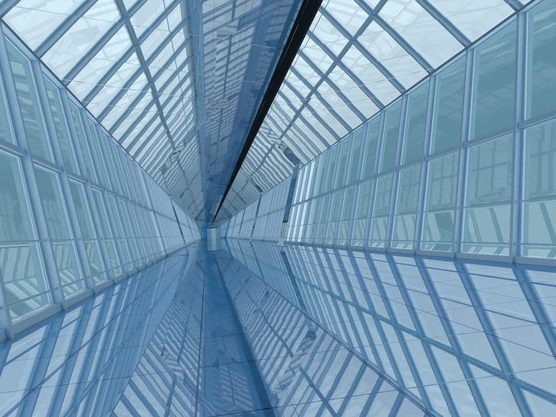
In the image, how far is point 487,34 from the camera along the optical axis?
9.90 meters

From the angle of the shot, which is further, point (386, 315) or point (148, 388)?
point (386, 315)

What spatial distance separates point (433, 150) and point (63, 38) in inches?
1219

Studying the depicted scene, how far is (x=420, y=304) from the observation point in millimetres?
5319

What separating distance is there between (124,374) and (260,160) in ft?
59.7

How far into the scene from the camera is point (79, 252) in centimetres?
945

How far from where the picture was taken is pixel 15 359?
4423mm

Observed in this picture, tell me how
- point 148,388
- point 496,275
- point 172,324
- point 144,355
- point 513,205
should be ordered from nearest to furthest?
point 148,388 → point 144,355 → point 172,324 → point 496,275 → point 513,205

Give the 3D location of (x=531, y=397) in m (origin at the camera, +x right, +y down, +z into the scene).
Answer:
(1.16, 0.82, 2.56)

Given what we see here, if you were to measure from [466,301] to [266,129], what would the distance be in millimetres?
9748

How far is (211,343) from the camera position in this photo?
435 cm

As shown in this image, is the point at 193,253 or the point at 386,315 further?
the point at 193,253

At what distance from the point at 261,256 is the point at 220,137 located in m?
4.46

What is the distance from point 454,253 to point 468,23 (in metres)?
4.60

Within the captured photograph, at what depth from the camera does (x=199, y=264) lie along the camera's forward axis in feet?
53.4

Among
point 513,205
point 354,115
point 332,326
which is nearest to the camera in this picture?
point 332,326

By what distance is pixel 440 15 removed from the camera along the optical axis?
25.2 feet

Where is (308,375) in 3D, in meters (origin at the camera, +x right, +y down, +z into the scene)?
(0.18, 0.92, 3.22)

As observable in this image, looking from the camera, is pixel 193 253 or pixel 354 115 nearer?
pixel 354 115

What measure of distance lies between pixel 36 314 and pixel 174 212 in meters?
20.0

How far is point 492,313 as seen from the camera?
454 centimetres

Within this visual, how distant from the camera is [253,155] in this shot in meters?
19.3

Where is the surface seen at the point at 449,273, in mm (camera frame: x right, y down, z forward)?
(2518, 902, 7705)
